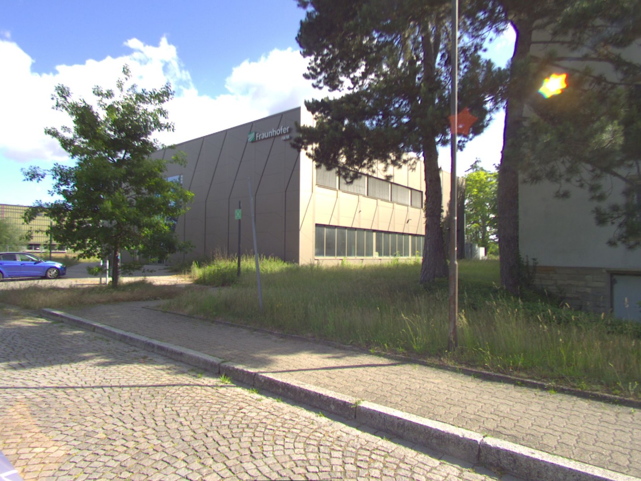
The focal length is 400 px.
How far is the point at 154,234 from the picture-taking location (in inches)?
549

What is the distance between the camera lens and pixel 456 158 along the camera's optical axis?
548 centimetres

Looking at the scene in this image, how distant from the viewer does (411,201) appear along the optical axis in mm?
37086

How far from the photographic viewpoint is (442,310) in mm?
8985

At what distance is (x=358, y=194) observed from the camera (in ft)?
96.9

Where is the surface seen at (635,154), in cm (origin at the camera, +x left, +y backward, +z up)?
(-593, -796, 158)

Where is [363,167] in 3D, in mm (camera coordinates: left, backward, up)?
(-1150, -10946, 1917)

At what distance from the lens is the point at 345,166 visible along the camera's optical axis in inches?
437

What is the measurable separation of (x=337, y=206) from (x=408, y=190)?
1168 centimetres

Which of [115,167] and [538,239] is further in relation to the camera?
[538,239]

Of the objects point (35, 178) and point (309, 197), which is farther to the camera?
point (309, 197)

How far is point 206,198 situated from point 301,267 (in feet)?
39.0

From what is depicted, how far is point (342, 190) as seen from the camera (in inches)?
1106

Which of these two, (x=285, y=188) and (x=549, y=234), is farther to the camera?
(x=285, y=188)

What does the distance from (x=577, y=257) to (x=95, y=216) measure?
55.4ft

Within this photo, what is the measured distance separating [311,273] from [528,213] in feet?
31.5

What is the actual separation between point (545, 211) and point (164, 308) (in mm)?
14610

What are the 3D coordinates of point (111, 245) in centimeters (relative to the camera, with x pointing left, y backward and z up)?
(672, -1245, -17)

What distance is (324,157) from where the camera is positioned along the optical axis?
37.2 feet

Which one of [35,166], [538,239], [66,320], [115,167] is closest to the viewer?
[66,320]

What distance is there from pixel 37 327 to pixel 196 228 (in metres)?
22.9

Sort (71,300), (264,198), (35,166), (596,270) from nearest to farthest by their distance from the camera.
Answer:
(71,300) < (35,166) < (596,270) < (264,198)

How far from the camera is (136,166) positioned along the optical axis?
1259cm
